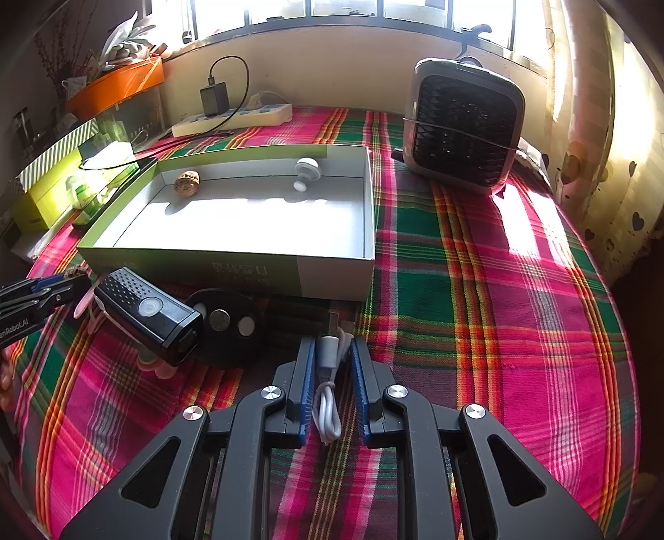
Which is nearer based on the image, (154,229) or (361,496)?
(361,496)

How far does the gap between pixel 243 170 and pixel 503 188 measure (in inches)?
12.15

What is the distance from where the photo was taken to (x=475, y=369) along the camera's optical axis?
0.12 meters

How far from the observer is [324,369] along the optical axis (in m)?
0.11

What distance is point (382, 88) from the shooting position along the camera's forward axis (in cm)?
40.7

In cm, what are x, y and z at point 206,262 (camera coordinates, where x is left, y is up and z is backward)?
(7.0, 0.9, -13.3)

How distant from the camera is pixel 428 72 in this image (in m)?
0.16

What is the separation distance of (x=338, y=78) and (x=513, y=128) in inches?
15.70

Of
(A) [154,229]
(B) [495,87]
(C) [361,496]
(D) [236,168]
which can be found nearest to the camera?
(C) [361,496]

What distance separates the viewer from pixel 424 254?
0.575 ft

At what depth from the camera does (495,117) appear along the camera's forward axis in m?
0.16

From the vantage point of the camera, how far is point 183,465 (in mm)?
43

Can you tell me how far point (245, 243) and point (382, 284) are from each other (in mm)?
103

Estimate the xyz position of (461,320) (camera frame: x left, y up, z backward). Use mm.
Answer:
(-81, -26, -141)

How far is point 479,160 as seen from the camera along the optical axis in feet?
0.64

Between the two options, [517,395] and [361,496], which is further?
[517,395]

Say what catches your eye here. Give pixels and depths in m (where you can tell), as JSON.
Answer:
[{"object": "box", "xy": [233, 262], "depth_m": 0.130}, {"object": "black disc", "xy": [226, 324], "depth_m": 0.116}, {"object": "coiled white USB cable", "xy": [329, 386]}, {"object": "black bike light", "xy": [150, 314], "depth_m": 0.094}]

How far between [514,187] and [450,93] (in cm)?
17.6
